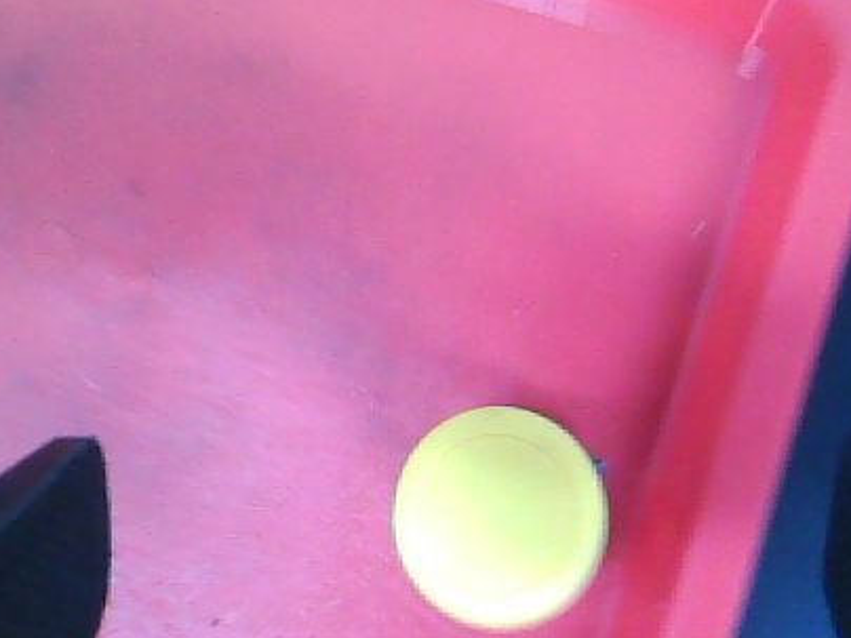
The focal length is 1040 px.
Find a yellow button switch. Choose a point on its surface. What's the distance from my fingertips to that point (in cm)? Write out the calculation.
Where the fingertips would meet: pixel (469, 512), depth: about 12.0 cm
Yellow button switch: pixel (502, 504), depth: about 19.6 cm
Forward = object depth - fingertip depth = 19.6 - 12.0 = 7.6 cm
Right of the fingertips: about 0.6 cm
Down from the fingertips: about 1.7 cm
Distance = sqrt(forward^2 + right^2 + down^2) = sqrt(7.6^2 + 0.6^2 + 1.7^2) = 7.8 cm
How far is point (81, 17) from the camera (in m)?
0.309
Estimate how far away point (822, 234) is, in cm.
24.6
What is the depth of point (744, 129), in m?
0.283
